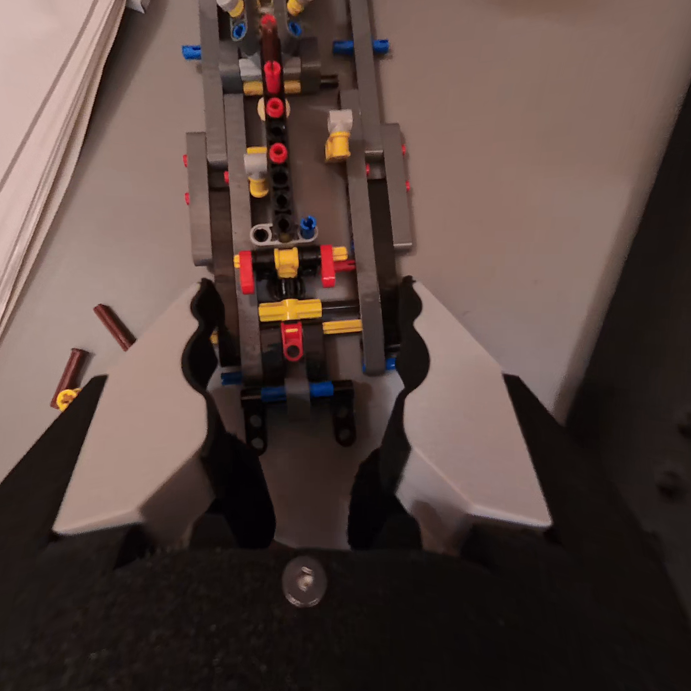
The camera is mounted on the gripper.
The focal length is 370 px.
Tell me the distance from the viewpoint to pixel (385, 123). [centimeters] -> 15.7 centimeters
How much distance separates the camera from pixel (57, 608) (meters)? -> 0.048 meters
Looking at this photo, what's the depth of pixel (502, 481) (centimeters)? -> 7.2 centimeters
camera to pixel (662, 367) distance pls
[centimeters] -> 14.4 centimeters
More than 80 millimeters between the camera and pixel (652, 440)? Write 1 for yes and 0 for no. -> 1
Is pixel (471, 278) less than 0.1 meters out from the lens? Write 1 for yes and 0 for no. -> 0
